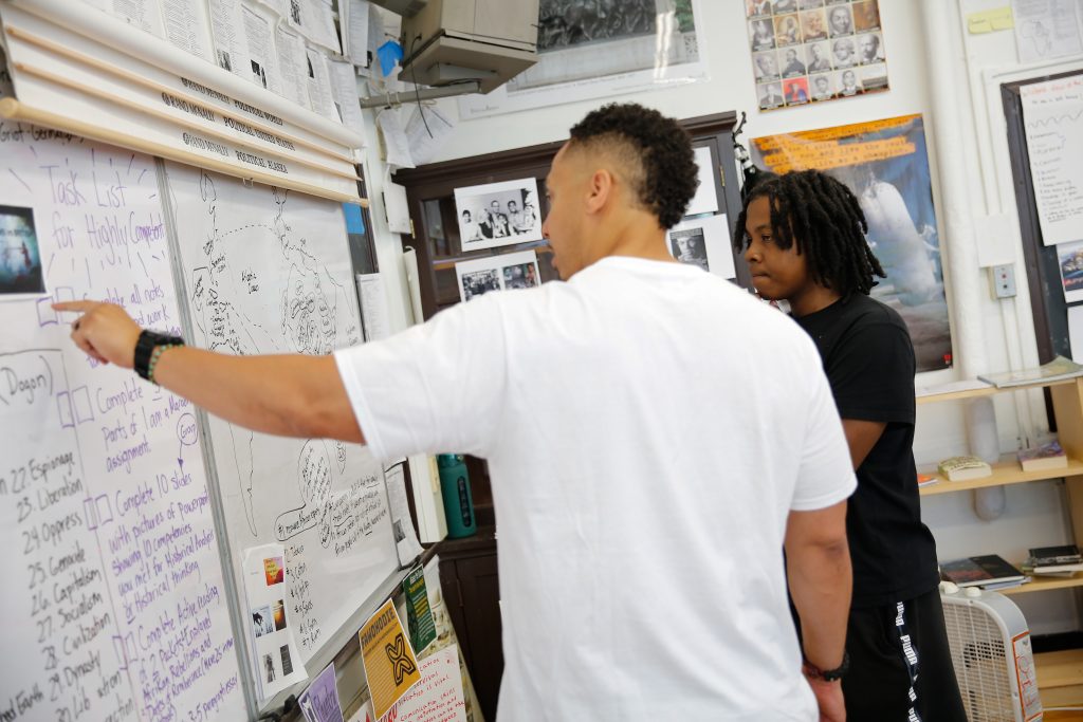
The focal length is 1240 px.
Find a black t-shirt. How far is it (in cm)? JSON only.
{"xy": [889, 462], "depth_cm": 244.7}
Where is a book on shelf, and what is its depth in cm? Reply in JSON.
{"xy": [980, 572], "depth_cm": 379.8}
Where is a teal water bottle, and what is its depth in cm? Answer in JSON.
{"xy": [456, 495], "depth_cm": 381.5}
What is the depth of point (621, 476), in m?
1.911
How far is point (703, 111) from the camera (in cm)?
399.2
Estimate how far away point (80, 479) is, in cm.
204.3
